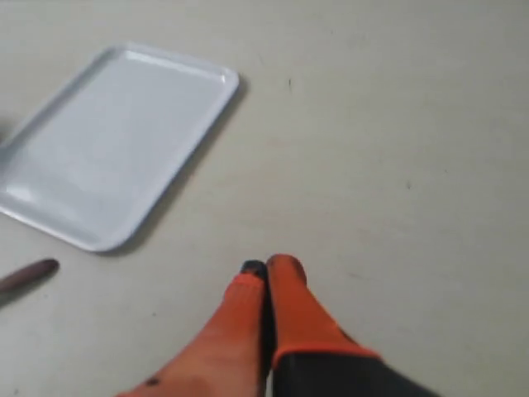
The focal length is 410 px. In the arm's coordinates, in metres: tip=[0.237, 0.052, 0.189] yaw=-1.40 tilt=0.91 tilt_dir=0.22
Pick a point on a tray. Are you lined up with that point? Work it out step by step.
Tray: pixel (87, 167)
Going straight down, the gripper lands at: (277, 377)
Offset right in the image: about -0.189 m
Offset up in the image: about 0.193 m
Image right, in the arm's axes = (cos(yaw), sin(yaw)) = (cos(-1.40), sin(-1.40)) = (0.170, -0.985)
Image up, in the arm's axes = (-sin(yaw), cos(yaw)) = (0.985, 0.170)
Move = offset right * image right + offset up * image up = -0.189 * (0.170, -0.985) + 0.193 * (0.985, 0.170) = (0.158, 0.219) m
New position = tip + move = (0.237, 0.052) + (0.158, 0.219) = (0.395, 0.271) m
Distance to move = sqrt(0.158^2 + 0.219^2) = 0.270 m
Lined up (within 0.02 m)? 0.270 >= 0.02, so no
